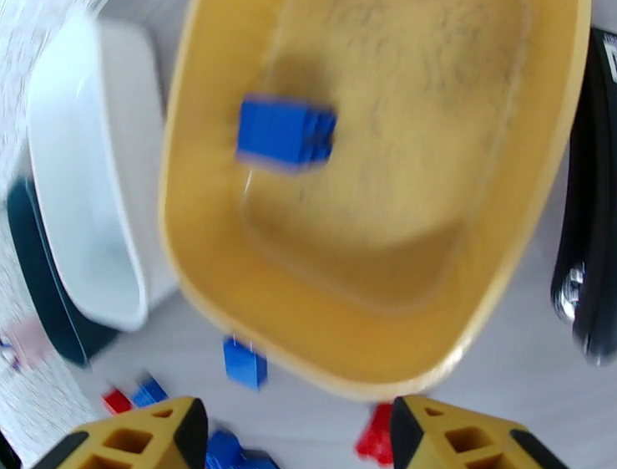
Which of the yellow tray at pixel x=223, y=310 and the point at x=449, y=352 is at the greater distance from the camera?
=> the yellow tray at pixel x=223, y=310
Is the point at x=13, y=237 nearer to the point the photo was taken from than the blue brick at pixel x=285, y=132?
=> nope
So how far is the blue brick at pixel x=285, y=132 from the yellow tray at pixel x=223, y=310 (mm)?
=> 94 mm
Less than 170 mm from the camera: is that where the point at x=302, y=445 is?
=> nope
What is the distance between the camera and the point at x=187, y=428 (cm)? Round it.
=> 7 cm
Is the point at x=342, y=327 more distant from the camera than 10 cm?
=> yep
